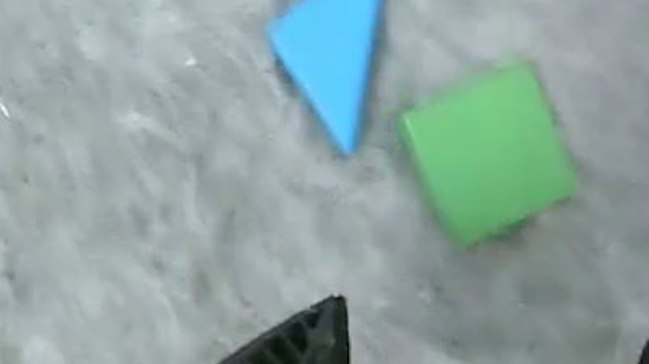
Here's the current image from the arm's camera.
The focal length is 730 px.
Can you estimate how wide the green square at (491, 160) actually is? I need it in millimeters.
approx. 36 mm
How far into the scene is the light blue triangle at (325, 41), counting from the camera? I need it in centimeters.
approx. 17.2 cm
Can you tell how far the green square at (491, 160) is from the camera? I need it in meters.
approx. 0.180 m
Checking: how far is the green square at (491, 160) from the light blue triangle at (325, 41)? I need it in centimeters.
approx. 4.9 cm
